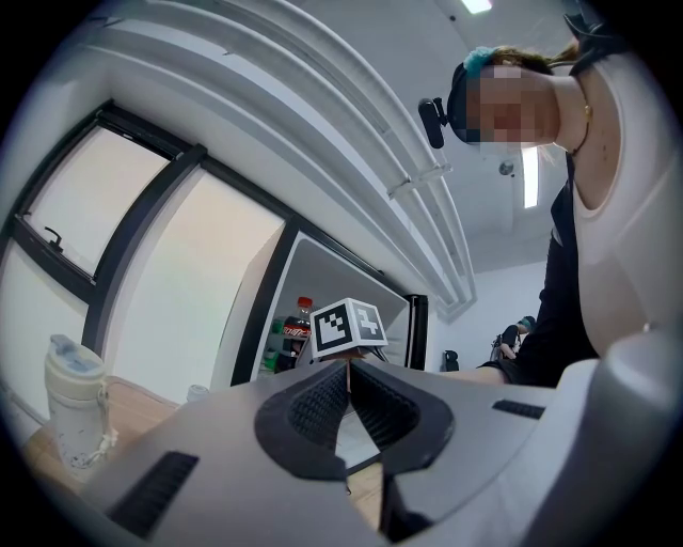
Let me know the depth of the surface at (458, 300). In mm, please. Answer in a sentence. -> From the viewpoint of this photo, the surface at (458, 300) is 2462 millimetres away.
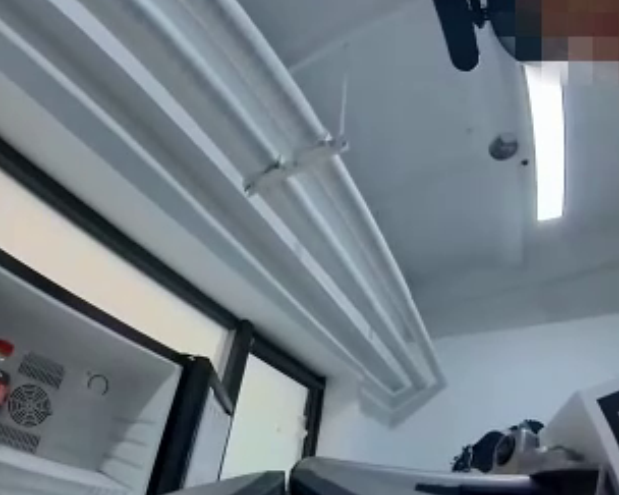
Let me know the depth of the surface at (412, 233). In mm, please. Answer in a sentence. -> From the viewpoint of this photo, the surface at (412, 233) is 3002 millimetres away.
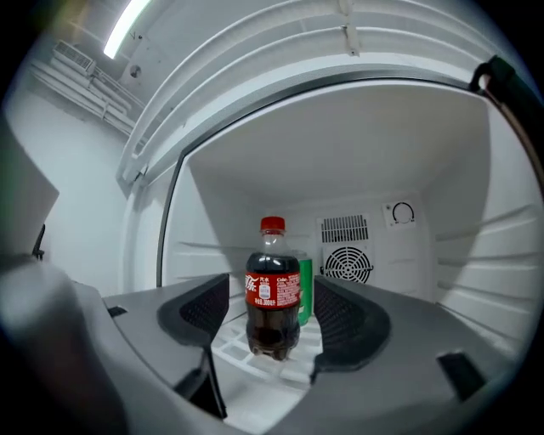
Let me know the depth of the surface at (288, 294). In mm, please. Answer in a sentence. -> From the viewpoint of this photo, the surface at (288, 294) is 113 millimetres away.
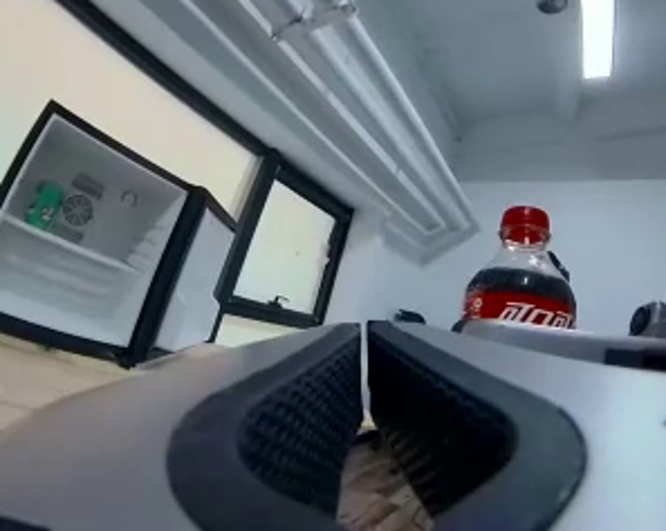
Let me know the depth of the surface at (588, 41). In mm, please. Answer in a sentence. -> From the viewpoint of this photo, the surface at (588, 41) is 1419 millimetres away.
